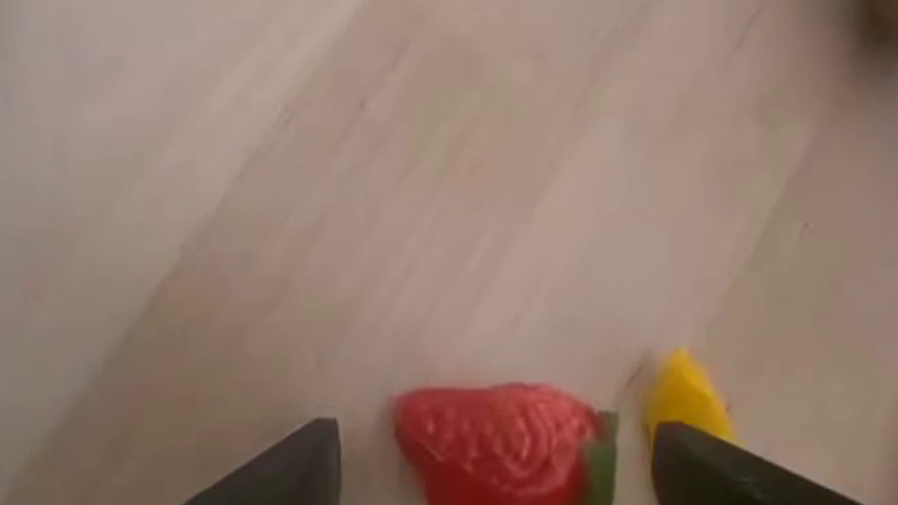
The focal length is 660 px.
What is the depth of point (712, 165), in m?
0.139
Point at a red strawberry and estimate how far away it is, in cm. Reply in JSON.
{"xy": [489, 441], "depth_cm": 10.3}
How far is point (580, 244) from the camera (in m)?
0.128
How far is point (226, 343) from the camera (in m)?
0.107
